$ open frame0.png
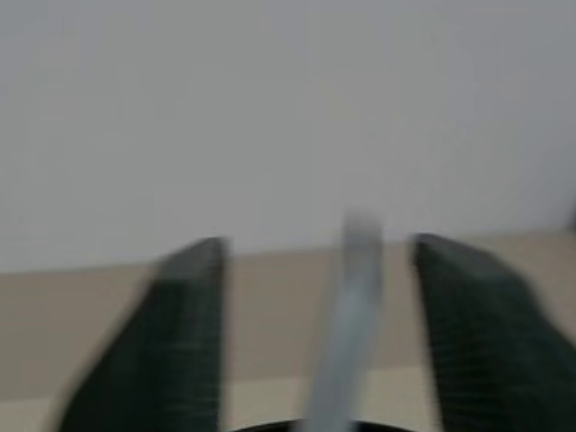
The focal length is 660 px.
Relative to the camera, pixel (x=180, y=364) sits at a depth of 6.9 cm.
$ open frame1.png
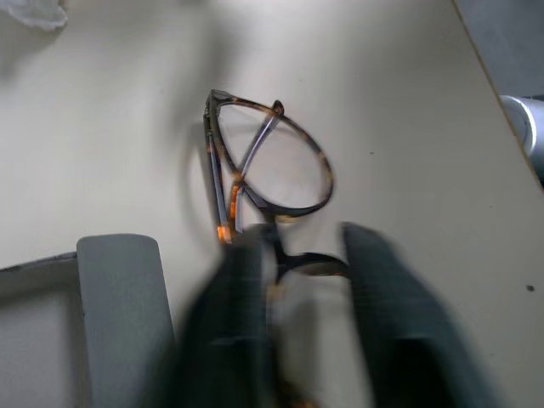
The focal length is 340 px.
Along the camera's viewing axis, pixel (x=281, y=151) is 13.6 cm out.
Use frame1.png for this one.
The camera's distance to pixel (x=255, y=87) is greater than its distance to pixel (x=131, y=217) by 2.5 cm.
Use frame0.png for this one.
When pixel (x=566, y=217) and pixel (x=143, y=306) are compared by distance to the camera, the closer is pixel (x=143, y=306).
